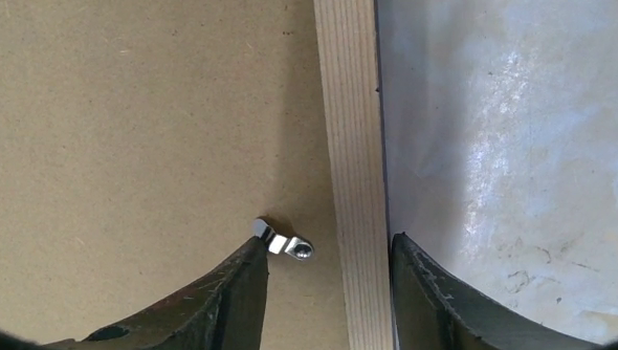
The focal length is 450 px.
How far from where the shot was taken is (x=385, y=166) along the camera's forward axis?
0.470 ft

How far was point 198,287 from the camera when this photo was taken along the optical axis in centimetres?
9.9

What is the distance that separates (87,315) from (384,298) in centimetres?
12.5

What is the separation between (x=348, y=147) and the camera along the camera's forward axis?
0.455 feet

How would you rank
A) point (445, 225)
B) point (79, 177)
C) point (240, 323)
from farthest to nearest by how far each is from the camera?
1. point (79, 177)
2. point (445, 225)
3. point (240, 323)

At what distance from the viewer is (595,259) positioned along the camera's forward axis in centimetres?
14.1

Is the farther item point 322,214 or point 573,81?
point 322,214

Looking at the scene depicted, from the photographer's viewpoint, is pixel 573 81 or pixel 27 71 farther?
pixel 27 71

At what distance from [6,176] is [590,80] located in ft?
0.65

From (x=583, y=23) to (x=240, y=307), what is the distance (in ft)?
0.38

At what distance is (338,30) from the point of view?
127 mm

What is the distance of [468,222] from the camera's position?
0.14 meters

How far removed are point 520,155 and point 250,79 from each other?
0.09 metres

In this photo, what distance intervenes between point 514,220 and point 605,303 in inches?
1.80

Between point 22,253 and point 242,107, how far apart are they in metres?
0.11

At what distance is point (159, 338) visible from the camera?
0.229 feet

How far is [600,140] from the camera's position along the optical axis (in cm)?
12.7

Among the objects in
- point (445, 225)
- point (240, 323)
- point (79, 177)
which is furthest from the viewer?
point (79, 177)

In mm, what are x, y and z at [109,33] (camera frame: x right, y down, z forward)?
(-61, -44, 144)

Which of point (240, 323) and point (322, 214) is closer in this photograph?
point (240, 323)

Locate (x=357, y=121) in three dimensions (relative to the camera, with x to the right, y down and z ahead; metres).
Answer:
(0.015, -0.016, 0.136)

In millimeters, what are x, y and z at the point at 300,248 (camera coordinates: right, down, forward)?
(-3, 26, 160)

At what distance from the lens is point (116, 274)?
0.18 metres
